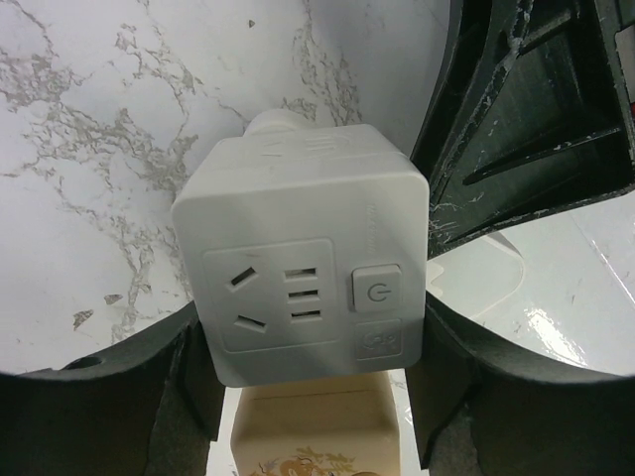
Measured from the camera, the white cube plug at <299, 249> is 9 cm away.
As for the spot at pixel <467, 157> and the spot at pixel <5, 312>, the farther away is the spot at pixel <5, 312>.
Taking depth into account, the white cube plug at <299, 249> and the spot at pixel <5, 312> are 20 cm apart.
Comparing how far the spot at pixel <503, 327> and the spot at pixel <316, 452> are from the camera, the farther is the spot at pixel <503, 327>.
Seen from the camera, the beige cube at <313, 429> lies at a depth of 13 cm.
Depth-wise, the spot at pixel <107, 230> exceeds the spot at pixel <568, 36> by 8 cm.
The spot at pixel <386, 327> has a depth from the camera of 11 cm.
